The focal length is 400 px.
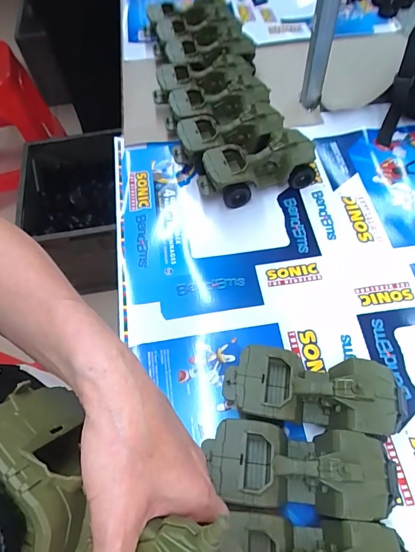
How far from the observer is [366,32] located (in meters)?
0.904

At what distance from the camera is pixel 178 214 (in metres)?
0.650

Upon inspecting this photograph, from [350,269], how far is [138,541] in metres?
0.474

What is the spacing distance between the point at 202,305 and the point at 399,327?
266 mm

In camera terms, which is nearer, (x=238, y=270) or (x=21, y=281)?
(x=21, y=281)

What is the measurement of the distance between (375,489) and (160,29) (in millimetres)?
916

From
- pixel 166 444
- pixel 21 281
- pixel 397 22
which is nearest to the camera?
pixel 166 444

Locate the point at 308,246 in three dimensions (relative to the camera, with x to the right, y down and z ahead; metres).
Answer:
(0.155, -0.046, 0.610)

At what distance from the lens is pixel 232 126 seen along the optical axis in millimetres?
656

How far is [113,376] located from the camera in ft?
0.677

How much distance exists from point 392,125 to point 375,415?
553 millimetres

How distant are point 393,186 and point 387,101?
0.678 feet

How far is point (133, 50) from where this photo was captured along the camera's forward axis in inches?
36.95

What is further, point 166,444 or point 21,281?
point 21,281

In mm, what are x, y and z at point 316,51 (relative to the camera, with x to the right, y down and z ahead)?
(190, -390, 688)

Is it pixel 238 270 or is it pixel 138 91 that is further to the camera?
pixel 138 91

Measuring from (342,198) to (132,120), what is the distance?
44.4 cm

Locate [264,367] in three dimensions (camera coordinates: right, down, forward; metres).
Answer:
(0.064, 0.103, 0.446)

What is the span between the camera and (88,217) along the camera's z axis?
1299mm

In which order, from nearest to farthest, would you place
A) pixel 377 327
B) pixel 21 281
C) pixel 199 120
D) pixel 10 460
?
pixel 10 460 → pixel 21 281 → pixel 377 327 → pixel 199 120

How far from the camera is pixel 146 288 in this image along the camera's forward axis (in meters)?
0.585

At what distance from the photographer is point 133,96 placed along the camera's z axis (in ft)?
2.643

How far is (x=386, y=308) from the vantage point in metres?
0.545
